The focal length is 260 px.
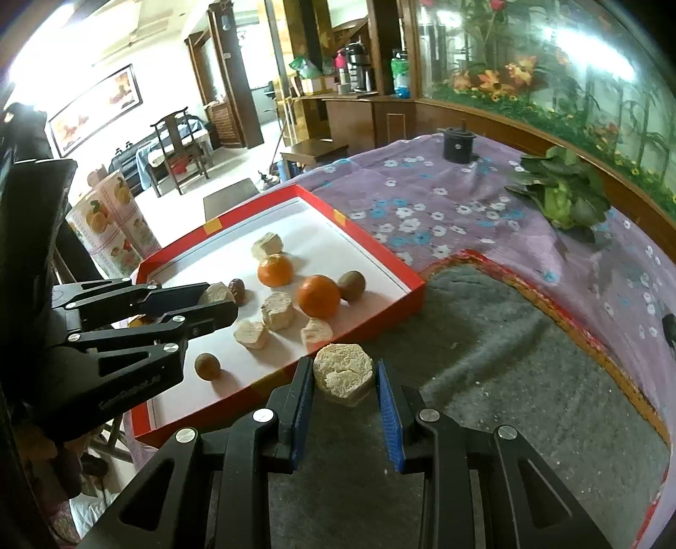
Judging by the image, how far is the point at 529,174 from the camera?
10.60 inches

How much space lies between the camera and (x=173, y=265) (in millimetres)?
303

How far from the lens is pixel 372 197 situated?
349 millimetres

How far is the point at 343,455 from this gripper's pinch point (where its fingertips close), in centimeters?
6.6

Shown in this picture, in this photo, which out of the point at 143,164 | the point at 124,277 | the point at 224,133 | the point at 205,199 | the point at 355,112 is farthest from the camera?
the point at 224,133

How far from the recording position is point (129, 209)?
1.506ft

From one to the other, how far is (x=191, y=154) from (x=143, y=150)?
2.149 ft

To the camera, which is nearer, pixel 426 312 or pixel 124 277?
pixel 426 312

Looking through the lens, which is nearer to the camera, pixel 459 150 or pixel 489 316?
pixel 489 316

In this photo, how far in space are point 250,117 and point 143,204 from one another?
6.201 feet

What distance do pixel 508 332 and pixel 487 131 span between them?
122.7 cm

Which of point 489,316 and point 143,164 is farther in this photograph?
point 143,164

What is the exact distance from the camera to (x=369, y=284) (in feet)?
0.774

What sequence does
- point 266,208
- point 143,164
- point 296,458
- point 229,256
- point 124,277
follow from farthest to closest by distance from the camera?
point 143,164
point 124,277
point 266,208
point 229,256
point 296,458

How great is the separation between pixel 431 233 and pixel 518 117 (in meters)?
1.144

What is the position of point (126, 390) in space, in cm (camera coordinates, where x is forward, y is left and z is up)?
(7.4, 8.6, -3.6)

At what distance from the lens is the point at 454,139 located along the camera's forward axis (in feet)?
1.257

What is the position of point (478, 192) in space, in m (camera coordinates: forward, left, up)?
(0.338, -0.212, 0.167)

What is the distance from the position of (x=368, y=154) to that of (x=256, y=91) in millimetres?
4280

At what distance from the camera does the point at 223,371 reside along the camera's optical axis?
19.3 centimetres

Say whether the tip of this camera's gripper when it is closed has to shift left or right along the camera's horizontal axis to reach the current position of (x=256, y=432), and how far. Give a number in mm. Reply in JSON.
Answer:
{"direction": "left", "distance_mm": 26}

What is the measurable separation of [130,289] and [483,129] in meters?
1.387

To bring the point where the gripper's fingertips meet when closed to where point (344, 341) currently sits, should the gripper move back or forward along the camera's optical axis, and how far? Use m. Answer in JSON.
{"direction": "forward", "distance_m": 0.048}

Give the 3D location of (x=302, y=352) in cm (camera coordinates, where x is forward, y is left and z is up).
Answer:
(19.7, 2.9, -4.1)

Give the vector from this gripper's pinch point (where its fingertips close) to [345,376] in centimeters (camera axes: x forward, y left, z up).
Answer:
(-2.0, -0.1, 0.4)

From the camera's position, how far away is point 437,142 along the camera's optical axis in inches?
18.59

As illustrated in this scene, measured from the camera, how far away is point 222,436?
0.069m
